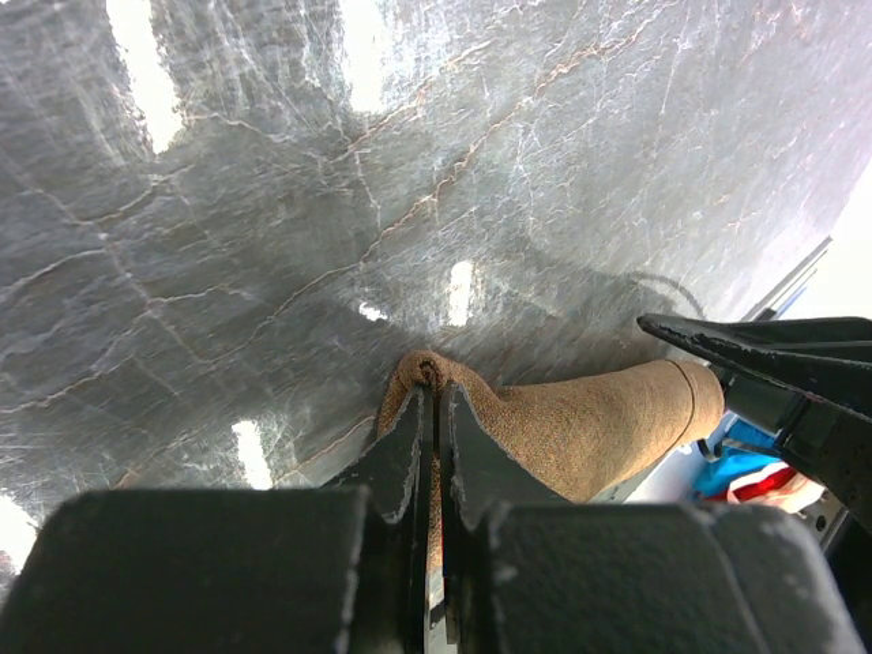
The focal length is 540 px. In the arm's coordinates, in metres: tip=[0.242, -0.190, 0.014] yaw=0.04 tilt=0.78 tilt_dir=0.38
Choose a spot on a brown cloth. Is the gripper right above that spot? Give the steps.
Brown cloth: at (589, 432)
Where the gripper would land: (413, 377)
Offset right in the picture: about 0.055 m
Offset up in the picture: about -0.041 m
Picture right, in the arm's axes = (cos(yaw), sin(yaw)) = (cos(0.04), sin(0.04)) = (0.999, 0.040)
Picture up, in the arm's axes = (-sin(yaw), cos(yaw)) = (-0.040, 0.999)
Move = offset right * picture right + offset up * picture up = 0.055 * (0.999, 0.040) + (-0.041) * (-0.040, 0.999) = (0.057, -0.039) m
Target = tip + move = (0.242, -0.190) + (0.057, -0.039) = (0.299, -0.229) m
Distance to move = sqrt(0.057^2 + (-0.039)^2) = 0.069 m
Lined up (within 0.02 m)? 0.069 >= 0.02, so no
